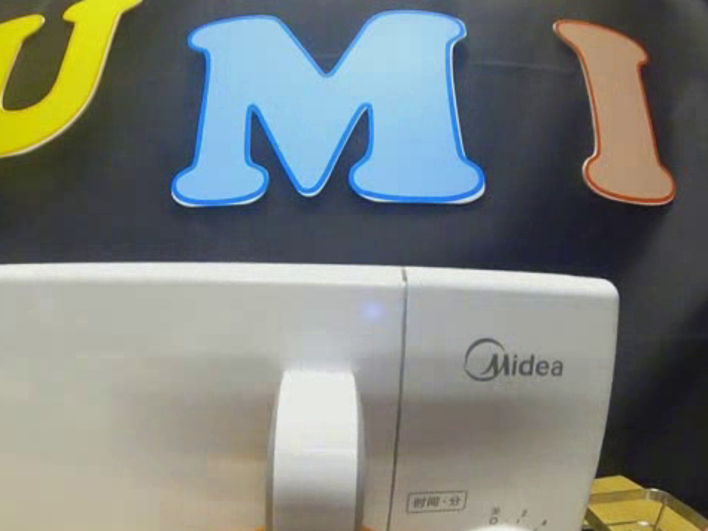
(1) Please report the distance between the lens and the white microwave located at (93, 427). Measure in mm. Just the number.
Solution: 128
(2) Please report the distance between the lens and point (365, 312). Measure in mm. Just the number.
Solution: 137
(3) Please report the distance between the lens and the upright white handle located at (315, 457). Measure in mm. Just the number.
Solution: 104
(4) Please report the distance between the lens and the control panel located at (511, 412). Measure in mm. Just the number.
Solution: 137
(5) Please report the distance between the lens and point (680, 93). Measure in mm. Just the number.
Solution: 522
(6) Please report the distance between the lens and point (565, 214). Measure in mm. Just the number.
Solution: 495
